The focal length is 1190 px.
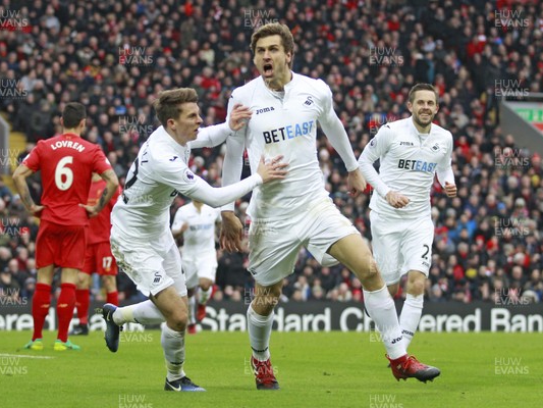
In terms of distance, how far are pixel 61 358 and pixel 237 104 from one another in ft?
14.9

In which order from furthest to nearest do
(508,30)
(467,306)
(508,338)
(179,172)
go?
(508,30) → (467,306) → (508,338) → (179,172)

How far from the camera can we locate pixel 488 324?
23.9m

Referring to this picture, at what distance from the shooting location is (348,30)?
32286mm

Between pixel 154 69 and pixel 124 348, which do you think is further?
pixel 154 69

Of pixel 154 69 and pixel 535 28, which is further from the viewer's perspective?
pixel 535 28

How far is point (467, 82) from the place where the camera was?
107 feet

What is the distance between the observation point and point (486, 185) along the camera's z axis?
2832 centimetres

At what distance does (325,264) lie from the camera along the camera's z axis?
9954 millimetres

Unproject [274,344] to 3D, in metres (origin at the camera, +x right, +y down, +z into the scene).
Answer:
(0.04, 2.04, 17.38)

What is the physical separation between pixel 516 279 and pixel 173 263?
16858 mm

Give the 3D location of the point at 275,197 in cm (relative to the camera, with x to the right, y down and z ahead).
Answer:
(3, -5, 984)

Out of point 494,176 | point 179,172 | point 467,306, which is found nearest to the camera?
point 179,172

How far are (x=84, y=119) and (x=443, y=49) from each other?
21.0 meters

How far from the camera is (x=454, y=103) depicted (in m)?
31.2

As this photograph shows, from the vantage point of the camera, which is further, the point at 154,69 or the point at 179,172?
the point at 154,69

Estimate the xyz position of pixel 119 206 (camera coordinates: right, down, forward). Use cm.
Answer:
(-129, 2, 1015)

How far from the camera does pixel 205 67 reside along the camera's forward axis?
28809mm

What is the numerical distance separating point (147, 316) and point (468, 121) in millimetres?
21749

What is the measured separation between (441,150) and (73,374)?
4.89 m

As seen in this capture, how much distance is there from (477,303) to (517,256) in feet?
9.29

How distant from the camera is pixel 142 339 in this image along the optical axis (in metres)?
18.6

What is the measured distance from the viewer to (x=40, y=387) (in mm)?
10027
